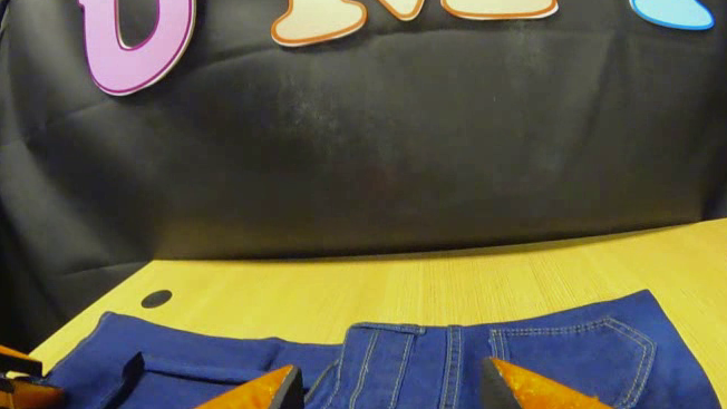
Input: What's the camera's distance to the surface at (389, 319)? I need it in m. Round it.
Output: ~0.37 m
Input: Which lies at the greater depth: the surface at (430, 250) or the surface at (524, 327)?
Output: the surface at (430, 250)
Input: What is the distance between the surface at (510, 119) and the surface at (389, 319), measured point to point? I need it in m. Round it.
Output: ~0.30 m
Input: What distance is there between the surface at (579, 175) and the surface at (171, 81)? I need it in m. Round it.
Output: ~0.59 m
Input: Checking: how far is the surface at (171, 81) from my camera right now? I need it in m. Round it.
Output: ~0.44 m
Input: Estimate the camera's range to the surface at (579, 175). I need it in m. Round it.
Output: ~0.41 m
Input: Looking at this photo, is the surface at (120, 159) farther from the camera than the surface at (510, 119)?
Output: yes
